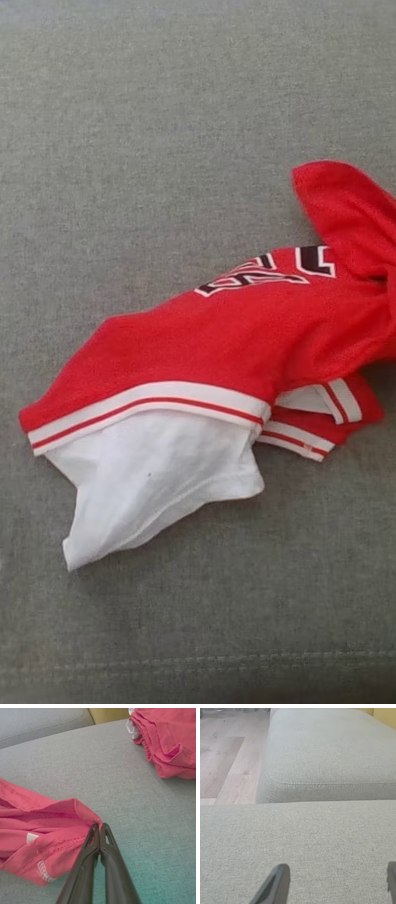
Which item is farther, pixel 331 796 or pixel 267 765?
pixel 267 765

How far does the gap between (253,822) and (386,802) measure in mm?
225

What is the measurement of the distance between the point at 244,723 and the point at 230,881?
9.536 feet

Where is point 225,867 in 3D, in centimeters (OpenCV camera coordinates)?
(-8.0, 6.8, 27.8)

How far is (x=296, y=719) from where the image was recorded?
113.7 cm

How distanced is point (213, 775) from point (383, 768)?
3.921 feet

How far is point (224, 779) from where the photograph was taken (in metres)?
1.542

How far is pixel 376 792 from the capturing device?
1.991 ft

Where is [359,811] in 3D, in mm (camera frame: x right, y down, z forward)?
(98, 8, 387)

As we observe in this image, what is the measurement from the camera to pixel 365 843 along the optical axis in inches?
11.86

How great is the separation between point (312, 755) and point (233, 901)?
527 mm

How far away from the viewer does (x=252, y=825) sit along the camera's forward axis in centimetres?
36.1

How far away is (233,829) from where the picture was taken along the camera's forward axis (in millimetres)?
353

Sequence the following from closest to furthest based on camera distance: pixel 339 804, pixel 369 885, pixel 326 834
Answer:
pixel 369 885, pixel 326 834, pixel 339 804

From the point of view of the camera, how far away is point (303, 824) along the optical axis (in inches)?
14.00

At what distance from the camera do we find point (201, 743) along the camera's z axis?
87.39 inches

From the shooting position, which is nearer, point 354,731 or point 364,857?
point 364,857

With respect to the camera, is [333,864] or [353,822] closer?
[333,864]

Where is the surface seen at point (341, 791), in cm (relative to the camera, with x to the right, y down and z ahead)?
(10.5, -3.5, 60.5)

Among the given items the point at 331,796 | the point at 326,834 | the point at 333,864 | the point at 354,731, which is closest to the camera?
the point at 333,864

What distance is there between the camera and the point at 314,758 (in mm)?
681

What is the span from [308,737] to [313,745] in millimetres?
93

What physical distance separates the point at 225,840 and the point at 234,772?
4.447ft
